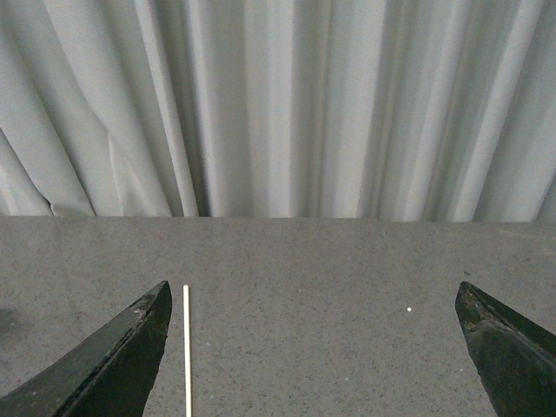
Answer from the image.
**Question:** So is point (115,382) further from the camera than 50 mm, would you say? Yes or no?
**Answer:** yes

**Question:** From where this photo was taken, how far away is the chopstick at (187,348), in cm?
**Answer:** It's about 42.2 cm away.

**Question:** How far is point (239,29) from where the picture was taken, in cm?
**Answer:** Approximately 55.5 cm.

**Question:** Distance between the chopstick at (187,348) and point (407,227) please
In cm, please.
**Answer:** Estimated: 44.8 cm.

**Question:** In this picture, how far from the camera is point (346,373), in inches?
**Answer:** About 15.4 in from the camera.

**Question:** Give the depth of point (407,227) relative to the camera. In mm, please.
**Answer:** The camera is 655 mm from point (407,227).

